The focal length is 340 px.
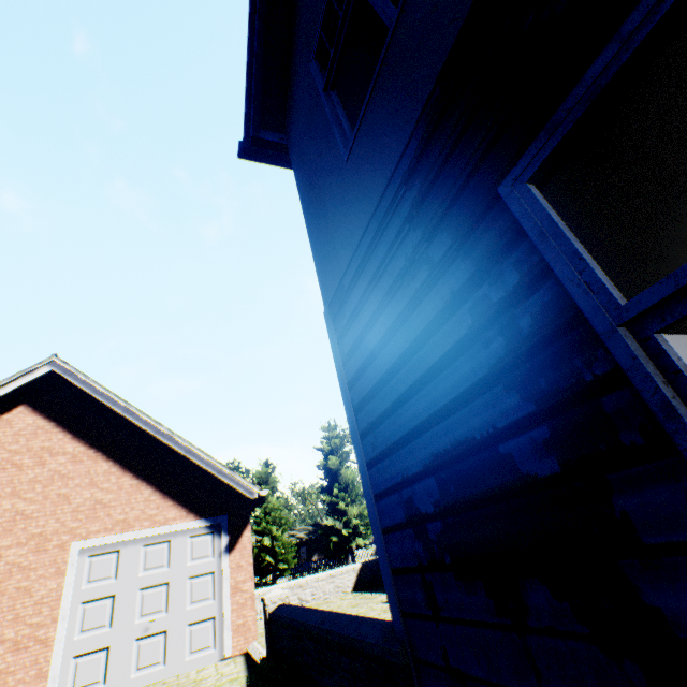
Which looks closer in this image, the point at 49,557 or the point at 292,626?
the point at 292,626

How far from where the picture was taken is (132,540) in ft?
28.1

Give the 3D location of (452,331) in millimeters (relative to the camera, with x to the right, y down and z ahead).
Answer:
(575, -65, 1812)

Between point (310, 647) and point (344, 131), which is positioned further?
point (310, 647)

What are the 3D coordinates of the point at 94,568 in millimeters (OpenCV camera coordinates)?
(-5827, 5273, 8055)

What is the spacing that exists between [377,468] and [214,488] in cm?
880

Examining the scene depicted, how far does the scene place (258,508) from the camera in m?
31.2

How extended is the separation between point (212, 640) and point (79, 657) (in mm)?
2621

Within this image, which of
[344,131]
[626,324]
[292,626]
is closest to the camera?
[626,324]

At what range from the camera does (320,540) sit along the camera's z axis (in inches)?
2135

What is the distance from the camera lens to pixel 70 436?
30.4 feet

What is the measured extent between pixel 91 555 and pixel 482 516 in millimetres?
10228

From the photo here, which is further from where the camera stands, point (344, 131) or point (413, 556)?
point (344, 131)

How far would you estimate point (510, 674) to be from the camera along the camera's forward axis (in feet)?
4.79

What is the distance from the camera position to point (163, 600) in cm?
815

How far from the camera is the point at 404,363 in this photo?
2.23 m

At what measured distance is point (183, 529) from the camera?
29.6ft

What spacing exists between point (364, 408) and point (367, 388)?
18 centimetres

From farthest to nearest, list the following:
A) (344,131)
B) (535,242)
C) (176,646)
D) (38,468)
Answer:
(38,468) → (176,646) → (344,131) → (535,242)

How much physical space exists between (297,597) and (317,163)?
550 inches

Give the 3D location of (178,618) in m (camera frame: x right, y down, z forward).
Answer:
(-3.87, 6.46, 8.06)

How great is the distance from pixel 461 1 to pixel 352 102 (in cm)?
434

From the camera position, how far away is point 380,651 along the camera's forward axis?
7.60 feet
